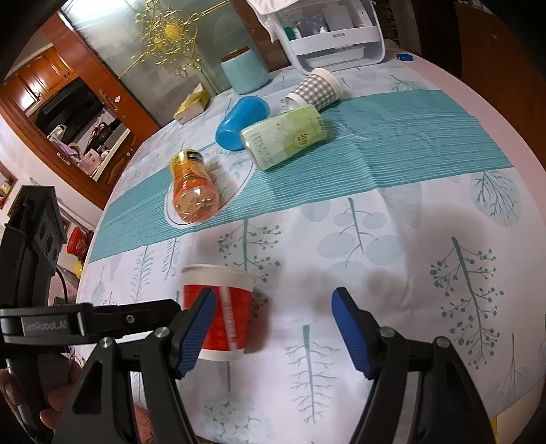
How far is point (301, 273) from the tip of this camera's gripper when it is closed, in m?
0.075

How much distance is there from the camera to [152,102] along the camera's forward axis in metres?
0.628

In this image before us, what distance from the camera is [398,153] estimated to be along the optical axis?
0.713 ft

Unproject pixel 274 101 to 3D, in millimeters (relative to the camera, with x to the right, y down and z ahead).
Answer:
(3, -299, 401)

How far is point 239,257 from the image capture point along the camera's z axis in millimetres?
238

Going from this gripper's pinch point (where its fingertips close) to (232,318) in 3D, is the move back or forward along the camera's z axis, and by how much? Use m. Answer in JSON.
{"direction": "forward", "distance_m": 0.026}

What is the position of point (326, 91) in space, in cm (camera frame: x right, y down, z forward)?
(8.7, -23.5, 27.6)

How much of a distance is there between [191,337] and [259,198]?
0.213 meters

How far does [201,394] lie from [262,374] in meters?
0.084

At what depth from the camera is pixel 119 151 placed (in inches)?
50.37

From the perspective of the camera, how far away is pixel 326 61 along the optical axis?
14.71 inches

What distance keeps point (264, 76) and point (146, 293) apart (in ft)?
1.945

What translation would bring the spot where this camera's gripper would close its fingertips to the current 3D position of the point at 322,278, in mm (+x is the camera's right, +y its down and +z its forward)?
(44, 3, 60)

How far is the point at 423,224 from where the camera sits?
16.9cm

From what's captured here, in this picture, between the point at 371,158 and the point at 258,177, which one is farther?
the point at 258,177

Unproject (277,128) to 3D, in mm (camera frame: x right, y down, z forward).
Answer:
(5, -129, 231)

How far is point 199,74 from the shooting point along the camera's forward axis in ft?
1.854

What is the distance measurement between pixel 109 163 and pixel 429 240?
6.066ft

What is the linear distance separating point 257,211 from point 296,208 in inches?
2.01

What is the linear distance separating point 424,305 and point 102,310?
231 mm

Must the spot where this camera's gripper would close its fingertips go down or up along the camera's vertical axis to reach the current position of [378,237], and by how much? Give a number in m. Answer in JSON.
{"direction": "up", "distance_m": 0.034}

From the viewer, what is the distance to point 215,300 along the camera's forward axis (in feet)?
0.391

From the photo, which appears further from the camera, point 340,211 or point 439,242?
point 340,211

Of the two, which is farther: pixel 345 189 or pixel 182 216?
pixel 182 216

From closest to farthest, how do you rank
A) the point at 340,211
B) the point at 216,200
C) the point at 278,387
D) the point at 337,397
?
the point at 337,397
the point at 278,387
the point at 340,211
the point at 216,200

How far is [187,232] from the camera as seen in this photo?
0.296m

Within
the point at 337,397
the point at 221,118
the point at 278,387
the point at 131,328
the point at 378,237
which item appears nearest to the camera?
the point at 131,328
